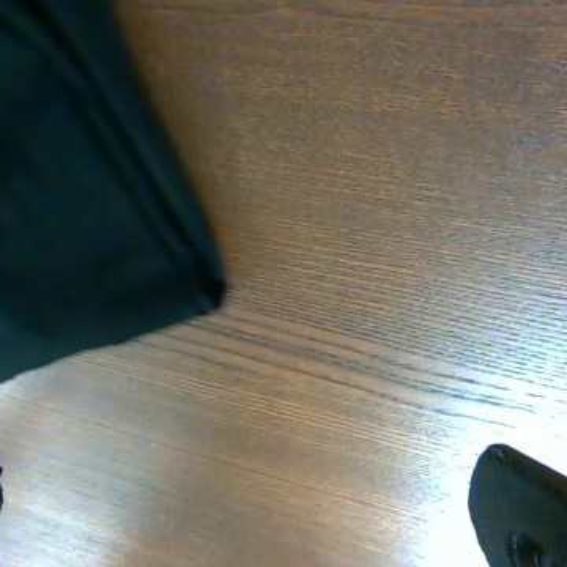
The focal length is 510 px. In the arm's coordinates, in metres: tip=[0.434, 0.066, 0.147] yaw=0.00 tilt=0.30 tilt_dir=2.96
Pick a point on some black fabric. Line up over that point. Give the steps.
Black fabric: pixel (52, 259)
Where the gripper would land: (336, 239)
Gap right in the picture ≈ -0.153 m
Gap up in the picture ≈ -0.025 m
Picture right, in the arm's axes = (cos(yaw), sin(yaw)) = (cos(0.00), sin(0.00)) = (1.000, 0.000)
Picture up, in the arm's axes = (-sin(yaw), cos(yaw)) = (0.000, 1.000)
Move = gap right * picture right + gap up * picture up = -0.153 * (1.000, 0.000) + (-0.025) * (0.000, 1.000) = (-0.153, -0.025) m
New position = tip + move = (0.434, 0.066) + (-0.153, -0.025) = (0.281, 0.041) m
Length of the move = sqrt((-0.153)^2 + (-0.025)^2) = 0.155 m
Lined up before moving (within 0.02 m)? 0.155 >= 0.02, so no
